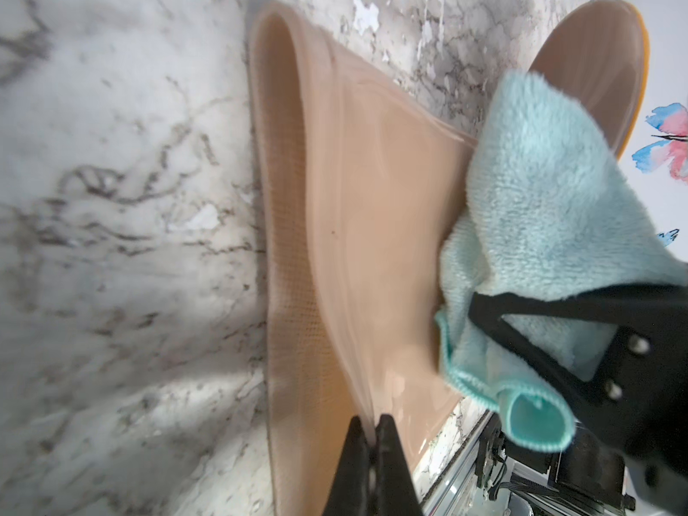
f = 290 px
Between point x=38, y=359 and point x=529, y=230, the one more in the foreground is point x=38, y=359.
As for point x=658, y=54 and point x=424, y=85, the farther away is point x=658, y=54.
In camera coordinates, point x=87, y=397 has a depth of 6 centimetres.
